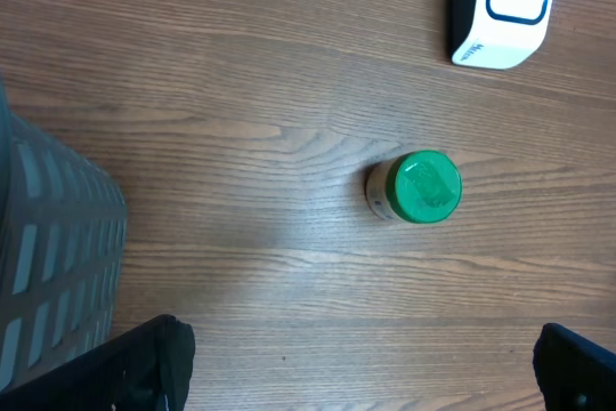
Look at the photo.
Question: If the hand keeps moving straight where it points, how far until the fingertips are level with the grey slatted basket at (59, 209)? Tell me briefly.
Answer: I'd say 8.5 cm.

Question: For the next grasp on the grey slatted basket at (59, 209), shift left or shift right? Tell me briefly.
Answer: Left!

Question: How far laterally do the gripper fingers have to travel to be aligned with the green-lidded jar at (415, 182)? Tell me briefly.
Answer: About 4.9 cm to the right, I think.

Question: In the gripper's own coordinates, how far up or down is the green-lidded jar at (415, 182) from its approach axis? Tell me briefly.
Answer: You'd move 5.0 cm down.

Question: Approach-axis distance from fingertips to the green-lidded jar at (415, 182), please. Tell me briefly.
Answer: The green-lidded jar at (415, 182): 22.7 cm.

